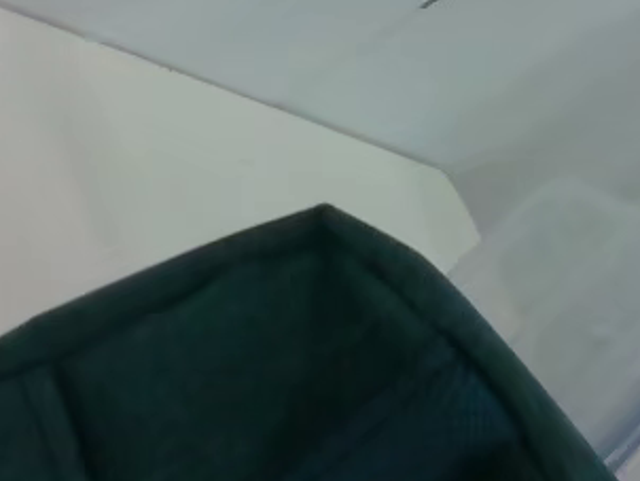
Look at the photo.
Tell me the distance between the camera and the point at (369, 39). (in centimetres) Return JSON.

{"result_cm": 69.8}

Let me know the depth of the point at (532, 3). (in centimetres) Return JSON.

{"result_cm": 73.9}

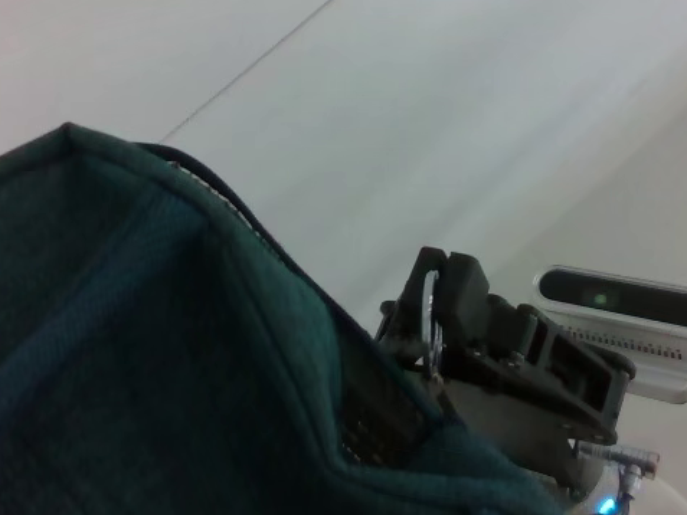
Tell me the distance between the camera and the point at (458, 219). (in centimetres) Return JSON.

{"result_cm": 127.0}

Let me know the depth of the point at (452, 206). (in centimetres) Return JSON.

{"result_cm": 120.9}

